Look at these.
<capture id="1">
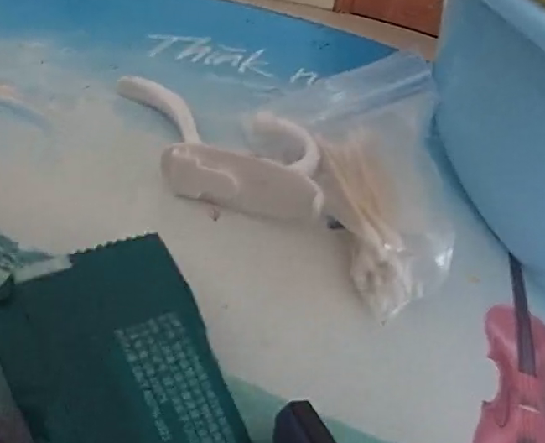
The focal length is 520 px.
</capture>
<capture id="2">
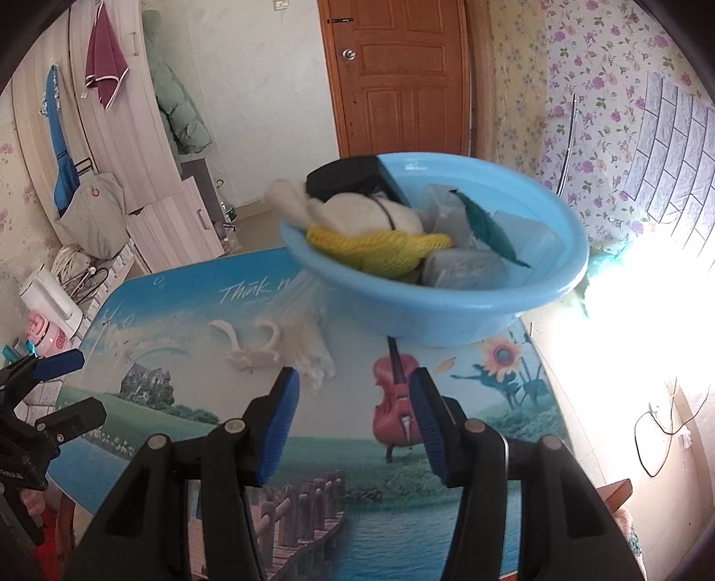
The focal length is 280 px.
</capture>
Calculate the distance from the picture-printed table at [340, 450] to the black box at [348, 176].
18.4 cm.
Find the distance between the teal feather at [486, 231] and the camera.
15.3 cm.
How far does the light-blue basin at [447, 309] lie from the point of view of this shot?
12.0 cm.
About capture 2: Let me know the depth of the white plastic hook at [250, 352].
20.1 cm.
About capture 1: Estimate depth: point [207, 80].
22.5 cm.
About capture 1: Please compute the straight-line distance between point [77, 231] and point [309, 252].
7.4 cm.
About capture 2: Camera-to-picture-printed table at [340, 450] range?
16.2 cm.
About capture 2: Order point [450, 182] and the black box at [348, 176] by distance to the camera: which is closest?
The black box at [348, 176].
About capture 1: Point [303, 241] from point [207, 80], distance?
9.6 cm.
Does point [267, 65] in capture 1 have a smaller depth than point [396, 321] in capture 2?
No.
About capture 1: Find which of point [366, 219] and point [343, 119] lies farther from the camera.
Point [343, 119].
